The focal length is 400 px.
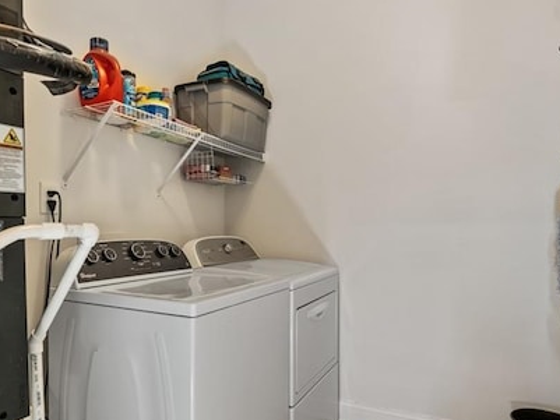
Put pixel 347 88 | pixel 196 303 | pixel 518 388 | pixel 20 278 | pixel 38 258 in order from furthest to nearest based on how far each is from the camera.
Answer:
pixel 347 88, pixel 518 388, pixel 38 258, pixel 196 303, pixel 20 278

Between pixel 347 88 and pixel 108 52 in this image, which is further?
pixel 347 88

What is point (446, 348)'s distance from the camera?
201 centimetres

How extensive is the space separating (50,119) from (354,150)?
1488 mm

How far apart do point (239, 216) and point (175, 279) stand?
1.00m

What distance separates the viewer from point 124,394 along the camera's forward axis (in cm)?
112

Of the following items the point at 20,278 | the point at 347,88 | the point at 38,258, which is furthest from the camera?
the point at 347,88

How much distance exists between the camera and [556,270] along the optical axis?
173cm

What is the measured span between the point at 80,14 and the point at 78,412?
1499mm

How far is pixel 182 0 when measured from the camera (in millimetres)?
2223

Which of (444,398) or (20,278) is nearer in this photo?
(20,278)

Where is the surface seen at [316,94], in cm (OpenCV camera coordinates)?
(20, -67, 233)

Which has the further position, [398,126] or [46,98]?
[398,126]

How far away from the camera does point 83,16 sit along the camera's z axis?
160cm

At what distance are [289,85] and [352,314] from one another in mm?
1379

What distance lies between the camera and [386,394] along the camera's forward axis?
2101 mm

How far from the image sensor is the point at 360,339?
2170mm

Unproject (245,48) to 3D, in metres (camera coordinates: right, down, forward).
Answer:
(-0.23, -1.02, 2.54)

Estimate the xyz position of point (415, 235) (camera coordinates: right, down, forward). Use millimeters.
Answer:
(689, 133, 2084)

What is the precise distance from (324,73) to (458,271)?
50.9 inches

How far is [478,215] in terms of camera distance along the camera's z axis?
198 cm

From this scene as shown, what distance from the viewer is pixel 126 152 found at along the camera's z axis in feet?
5.93

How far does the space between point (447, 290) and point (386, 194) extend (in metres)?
0.57
